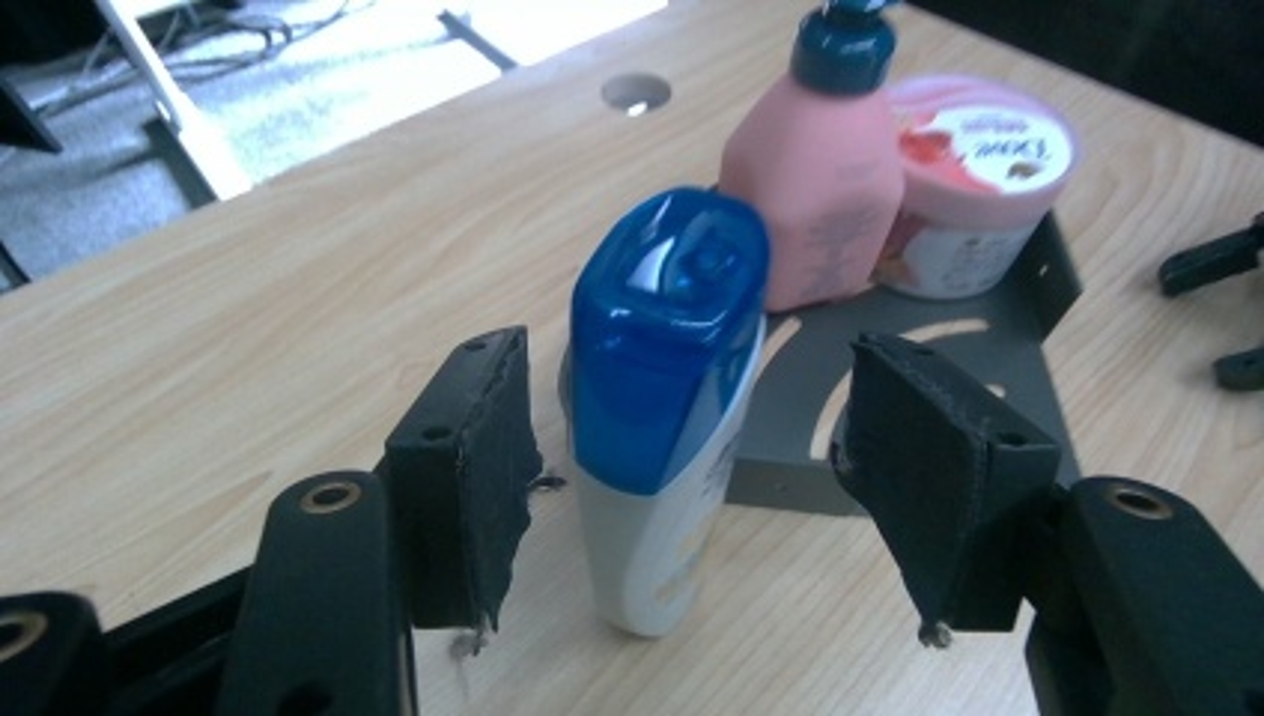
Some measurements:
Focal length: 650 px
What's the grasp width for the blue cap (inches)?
Approximately 1.4 inches.
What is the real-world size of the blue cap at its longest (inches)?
It's 2.5 inches long.
